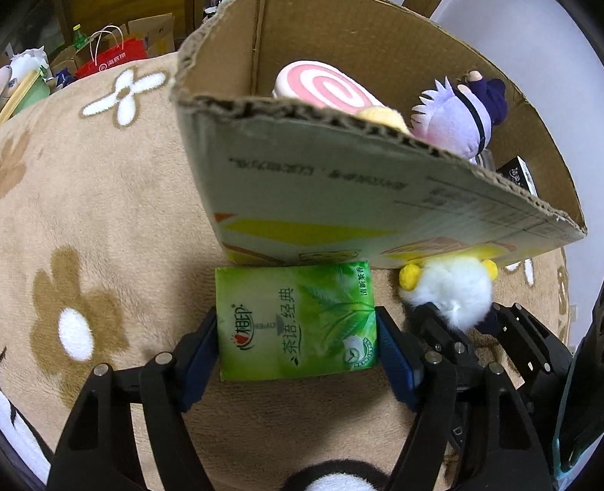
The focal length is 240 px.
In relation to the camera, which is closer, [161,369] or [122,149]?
[161,369]

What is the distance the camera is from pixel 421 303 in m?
0.11

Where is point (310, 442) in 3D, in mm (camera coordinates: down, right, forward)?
(117, 5, 105)

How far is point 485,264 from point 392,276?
0.201 feet

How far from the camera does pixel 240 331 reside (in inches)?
3.59

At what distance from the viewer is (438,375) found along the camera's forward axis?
61 mm

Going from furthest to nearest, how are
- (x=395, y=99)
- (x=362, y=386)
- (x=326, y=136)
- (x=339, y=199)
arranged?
1. (x=395, y=99)
2. (x=362, y=386)
3. (x=339, y=199)
4. (x=326, y=136)

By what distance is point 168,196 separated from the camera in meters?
0.13

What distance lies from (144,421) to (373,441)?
144 mm

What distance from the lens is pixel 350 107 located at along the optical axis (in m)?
0.10

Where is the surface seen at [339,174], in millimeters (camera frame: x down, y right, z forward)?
(-13, 7, 42)

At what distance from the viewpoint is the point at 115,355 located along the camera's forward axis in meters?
0.09

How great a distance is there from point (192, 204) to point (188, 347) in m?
0.08

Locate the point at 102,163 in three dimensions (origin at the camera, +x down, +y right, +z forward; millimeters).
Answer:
(-61, -146, 120)

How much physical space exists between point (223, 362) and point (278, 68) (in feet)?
0.60

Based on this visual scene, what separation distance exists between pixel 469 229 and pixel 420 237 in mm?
19

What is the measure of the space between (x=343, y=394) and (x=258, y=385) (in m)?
0.05

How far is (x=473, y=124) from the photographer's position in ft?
0.37

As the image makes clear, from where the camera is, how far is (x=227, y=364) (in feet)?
0.29

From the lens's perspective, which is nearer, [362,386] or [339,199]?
[339,199]

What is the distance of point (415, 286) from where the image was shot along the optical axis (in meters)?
0.12

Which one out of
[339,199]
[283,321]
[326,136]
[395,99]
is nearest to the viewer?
[326,136]

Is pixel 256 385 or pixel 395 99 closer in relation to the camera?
pixel 256 385
